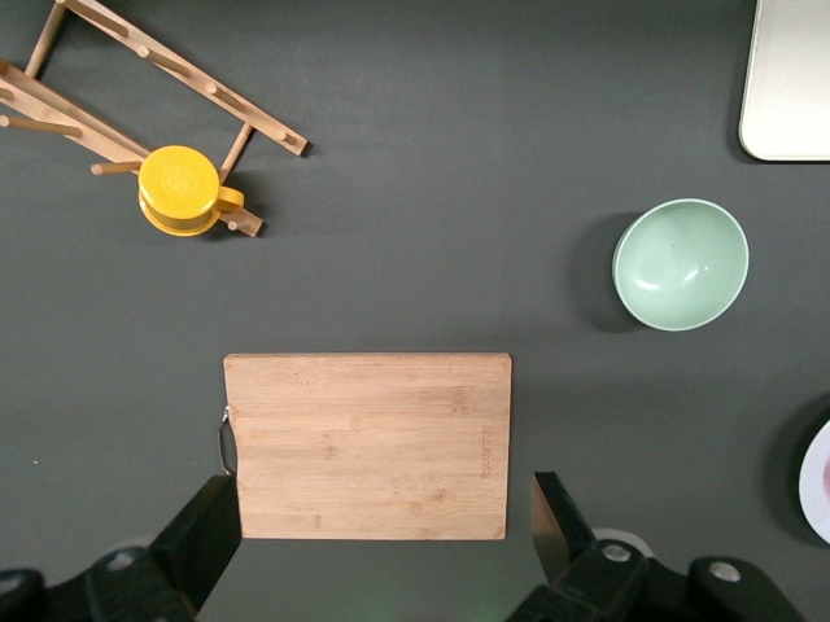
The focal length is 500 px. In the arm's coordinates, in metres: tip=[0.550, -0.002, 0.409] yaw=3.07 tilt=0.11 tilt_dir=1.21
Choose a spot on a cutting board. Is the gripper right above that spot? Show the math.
Cutting board: at (370, 443)
Spot straight below the gripper: (421, 302)
Offset right in the image ≈ -0.062 m
Offset up in the image ≈ -0.167 m
Image right, in the arm's axes = (cos(yaw), sin(yaw)) = (cos(3.07), sin(3.07)) = (-0.997, 0.072)
Image up, in the arm's axes = (-sin(yaw), cos(yaw)) = (-0.072, -0.997)
Move = offset right · image right + offset up · image up = -0.062 · (-0.997, 0.072) + (-0.167) · (-0.072, -0.997) = (0.074, 0.162) m
New position = tip + move = (0.550, -0.002) + (0.074, 0.162) = (0.624, 0.160) m
Distance to move = √(0.074² + 0.162²) = 0.178 m
Lined up (within 0.02 m)? 0.178 ≥ 0.02, so no
